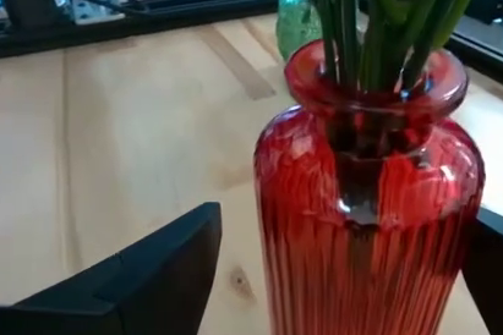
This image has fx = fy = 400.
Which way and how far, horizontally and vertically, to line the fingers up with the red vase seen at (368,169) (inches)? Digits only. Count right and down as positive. [+0.1, -1.0]
